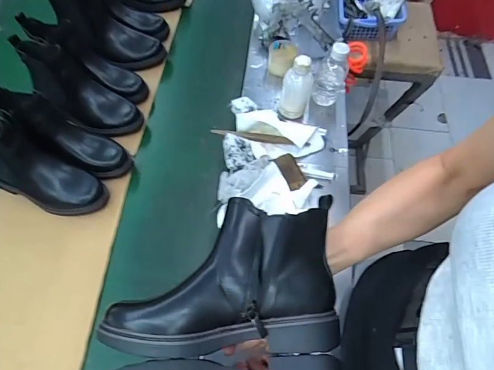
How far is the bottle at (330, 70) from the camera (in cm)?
72.7
